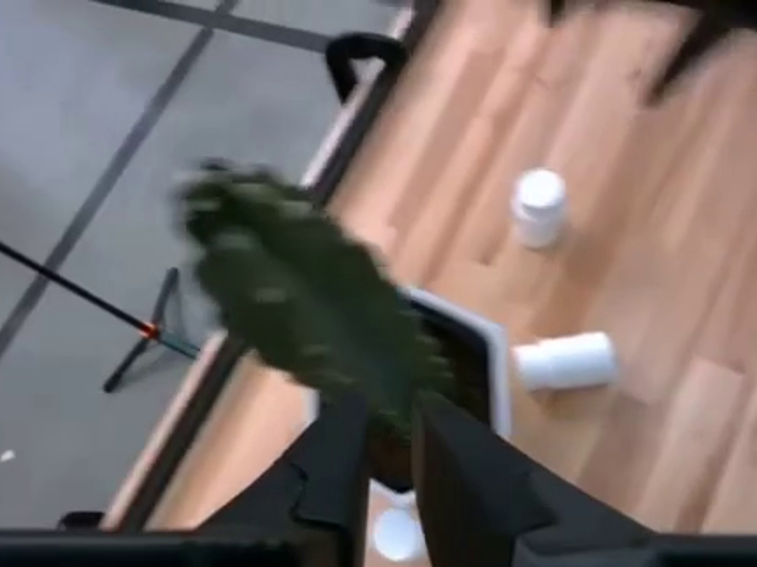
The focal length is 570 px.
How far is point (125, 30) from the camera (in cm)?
219.6
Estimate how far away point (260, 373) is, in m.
0.552
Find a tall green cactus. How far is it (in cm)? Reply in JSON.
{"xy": [308, 299], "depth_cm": 21.1}
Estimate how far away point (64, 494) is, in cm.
153.6
